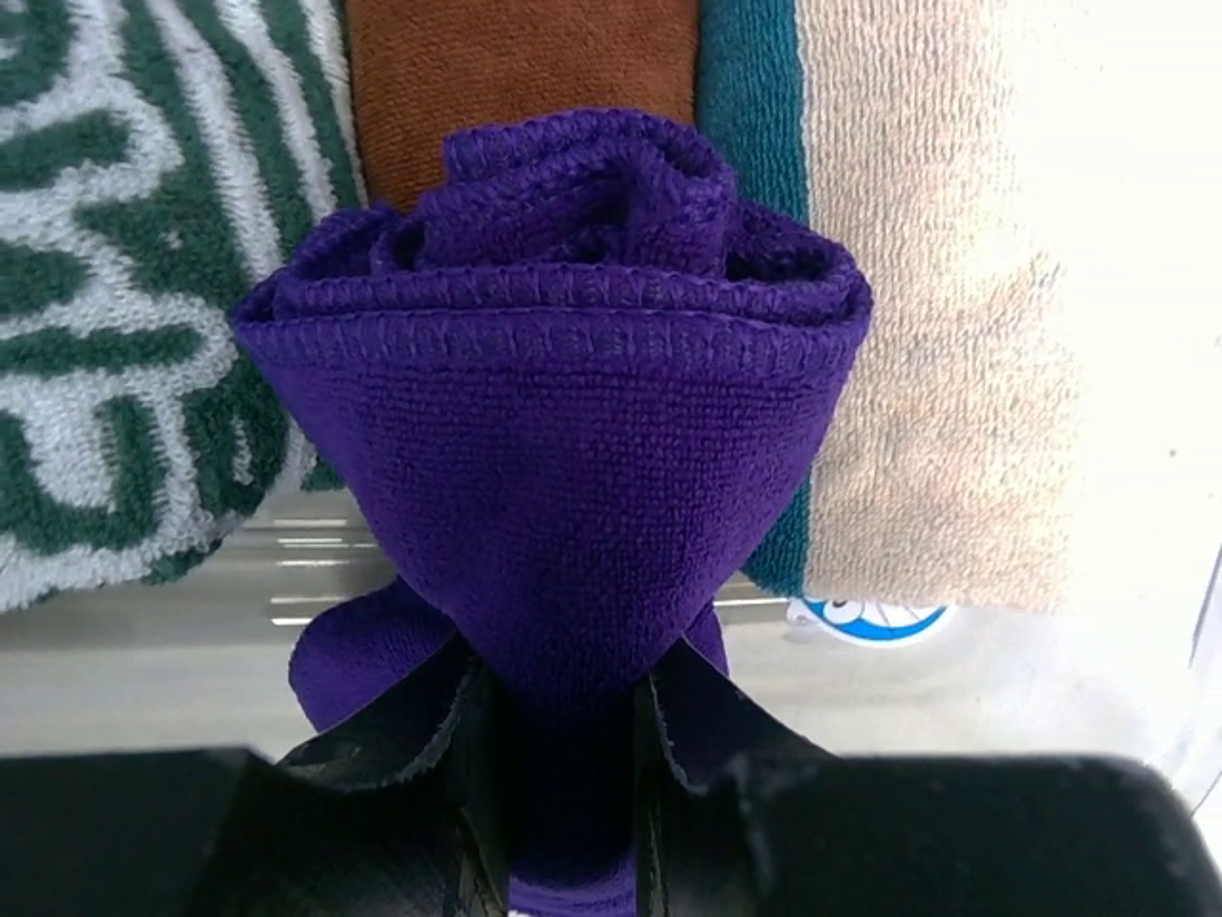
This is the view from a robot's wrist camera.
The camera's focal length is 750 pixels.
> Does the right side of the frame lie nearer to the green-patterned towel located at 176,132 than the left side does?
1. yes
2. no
2. no
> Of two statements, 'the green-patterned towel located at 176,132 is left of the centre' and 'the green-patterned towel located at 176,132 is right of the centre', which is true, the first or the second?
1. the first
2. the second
1. the first
